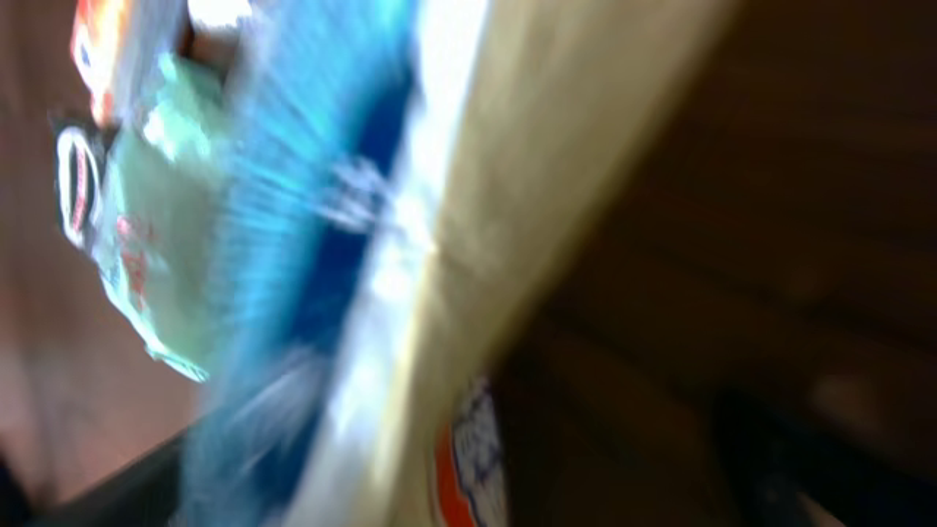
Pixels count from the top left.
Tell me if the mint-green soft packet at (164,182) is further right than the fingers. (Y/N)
N

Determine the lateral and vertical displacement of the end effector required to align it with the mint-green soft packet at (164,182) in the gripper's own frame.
left: 4.0 inches and up: 1.1 inches

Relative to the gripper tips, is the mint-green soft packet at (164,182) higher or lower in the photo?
higher

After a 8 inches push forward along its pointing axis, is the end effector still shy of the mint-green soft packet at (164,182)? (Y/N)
N

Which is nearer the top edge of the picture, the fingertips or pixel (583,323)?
pixel (583,323)

